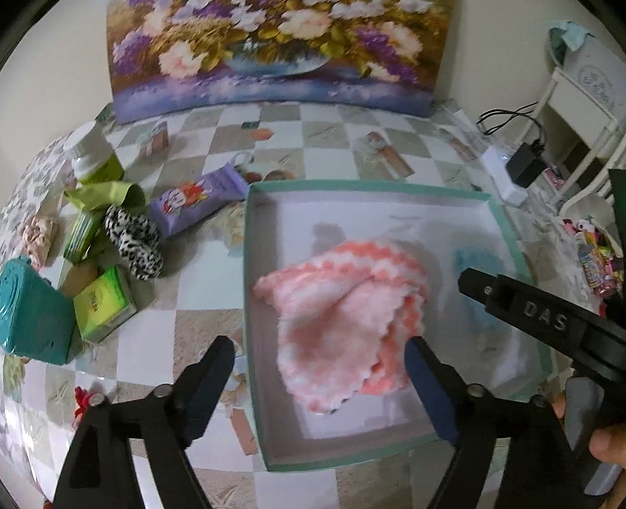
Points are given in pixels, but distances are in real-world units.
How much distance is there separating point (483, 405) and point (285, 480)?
0.159 metres

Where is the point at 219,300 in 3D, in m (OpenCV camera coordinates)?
(-0.079, 0.038, 0.198)

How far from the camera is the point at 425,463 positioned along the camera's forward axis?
139 mm

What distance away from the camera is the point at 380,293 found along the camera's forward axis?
0.547 feet

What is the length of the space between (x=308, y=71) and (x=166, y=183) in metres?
0.278

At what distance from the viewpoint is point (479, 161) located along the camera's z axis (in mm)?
350

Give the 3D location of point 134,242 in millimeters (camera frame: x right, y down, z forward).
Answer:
(-144, -13, 167)

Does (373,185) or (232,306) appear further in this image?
(373,185)

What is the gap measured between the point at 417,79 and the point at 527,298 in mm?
429

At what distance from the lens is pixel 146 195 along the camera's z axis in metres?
0.249

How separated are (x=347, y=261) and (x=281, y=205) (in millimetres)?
112

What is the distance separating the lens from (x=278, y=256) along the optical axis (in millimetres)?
219

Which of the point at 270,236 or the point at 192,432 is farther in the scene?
the point at 270,236

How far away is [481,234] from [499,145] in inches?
13.70

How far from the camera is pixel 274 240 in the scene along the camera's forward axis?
226 millimetres

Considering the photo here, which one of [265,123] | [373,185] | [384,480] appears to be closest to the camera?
[384,480]

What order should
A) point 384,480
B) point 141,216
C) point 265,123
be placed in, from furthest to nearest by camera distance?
point 265,123, point 141,216, point 384,480

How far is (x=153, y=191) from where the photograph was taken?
0.252m

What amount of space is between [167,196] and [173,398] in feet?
0.699

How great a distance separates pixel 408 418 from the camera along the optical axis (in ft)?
0.523

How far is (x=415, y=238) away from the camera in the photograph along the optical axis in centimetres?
24.3

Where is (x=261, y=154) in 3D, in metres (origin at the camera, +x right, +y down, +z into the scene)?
(-0.063, -0.123, 0.288)

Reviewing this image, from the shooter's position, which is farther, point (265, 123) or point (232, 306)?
point (265, 123)
